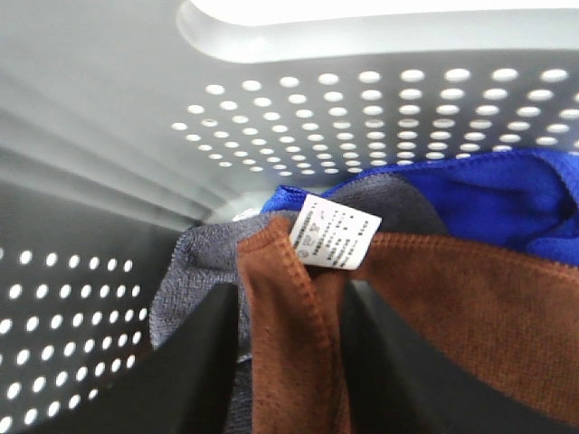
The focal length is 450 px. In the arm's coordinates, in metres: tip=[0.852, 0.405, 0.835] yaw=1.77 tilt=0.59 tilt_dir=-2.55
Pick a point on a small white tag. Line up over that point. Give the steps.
Small white tag: at (335, 232)
Going straight down, the gripper lands at: (287, 314)
Gap right in the picture: about 0.010 m
Gap up in the picture: about 0.024 m
Picture right, in the arm's axes = (cos(yaw), sin(yaw)) = (cos(1.77), sin(1.77)) = (-0.198, 0.980)
Picture up, in the arm's axes = (-sin(yaw), cos(yaw)) = (-0.980, -0.198)
Move = gap right * picture right + gap up * picture up = 0.010 * (-0.198, 0.980) + 0.024 * (-0.980, -0.198) = (-0.025, 0.005) m
Goal = tip + move = (0.852, 0.405) + (-0.025, 0.005) = (0.827, 0.410) m
Length of the move = sqrt((-0.025)^2 + 0.005^2) = 0.025 m
Lined up to begin with (within 0.02 m)? 0.025 >= 0.02, so no
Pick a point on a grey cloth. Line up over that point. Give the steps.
Grey cloth: at (195, 271)
Going straight down, the gripper lands at: (287, 314)
Gap right in the picture: about -0.050 m
Gap up in the picture: about 0.012 m
Picture right, in the arm's axes = (cos(yaw), sin(yaw)) = (cos(1.77), sin(1.77)) = (-0.198, 0.980)
Picture up, in the arm's axes = (-sin(yaw), cos(yaw)) = (-0.980, -0.198)
Move = gap right * picture right + gap up * picture up = -0.050 * (-0.198, 0.980) + 0.012 * (-0.980, -0.198) = (-0.002, -0.051) m
Goal = tip + move = (0.852, 0.405) + (-0.002, -0.051) = (0.850, 0.354) m
Length of the move = sqrt((-0.002)^2 + (-0.051)^2) = 0.051 m
Lined up to begin with (within 0.02 m)? 0.051 >= 0.02, so no
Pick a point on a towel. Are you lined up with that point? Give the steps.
Towel: at (435, 316)
Going straight down, the gripper lands at: (287, 314)
Gap right in the picture: about 0.041 m
Gap up in the picture: about -0.001 m
Picture right, in the arm's axes = (cos(yaw), sin(yaw)) = (cos(1.77), sin(1.77)) = (-0.198, 0.980)
Picture up, in the arm's axes = (-sin(yaw), cos(yaw)) = (-0.980, -0.198)
Move = gap right * picture right + gap up * picture up = 0.041 * (-0.198, 0.980) + (-0.001) * (-0.980, -0.198) = (-0.007, 0.040) m
Goal = tip + move = (0.852, 0.405) + (-0.007, 0.040) = (0.845, 0.445) m
Length of the move = sqrt((-0.007)^2 + 0.040^2) = 0.041 m
Lined up (within 0.02 m)? 0.041 >= 0.02, so no
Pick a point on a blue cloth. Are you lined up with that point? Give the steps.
Blue cloth: at (488, 193)
Going straight down, the gripper lands at: (287, 314)
Gap right in the picture: about 0.065 m
Gap up in the picture: about 0.042 m
Picture right, in the arm's axes = (cos(yaw), sin(yaw)) = (cos(1.77), sin(1.77)) = (-0.198, 0.980)
Picture up, in the arm's axes = (-sin(yaw), cos(yaw)) = (-0.980, -0.198)
Move = gap right * picture right + gap up * picture up = 0.065 * (-0.198, 0.980) + 0.042 * (-0.980, -0.198) = (-0.054, 0.055) m
Goal = tip + move = (0.852, 0.405) + (-0.054, 0.055) = (0.798, 0.460) m
Length of the move = sqrt((-0.054)^2 + 0.055^2) = 0.077 m
Lined up (within 0.02 m)? 0.077 >= 0.02, so no
